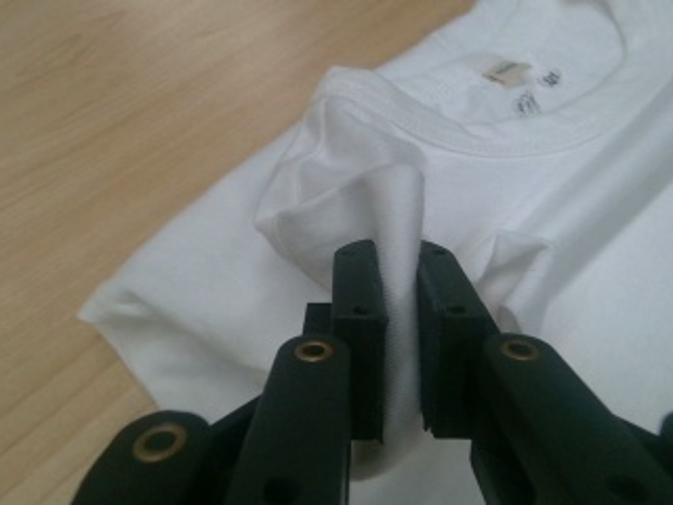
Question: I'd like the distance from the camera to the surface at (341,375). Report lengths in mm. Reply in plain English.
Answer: The camera is 64 millimeters from the surface at (341,375).

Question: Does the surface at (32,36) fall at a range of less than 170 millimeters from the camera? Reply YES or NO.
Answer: NO

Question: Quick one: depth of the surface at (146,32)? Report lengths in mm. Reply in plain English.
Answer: The surface at (146,32) sits about 227 millimeters away.

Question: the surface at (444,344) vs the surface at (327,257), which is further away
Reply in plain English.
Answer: The surface at (327,257) is further.

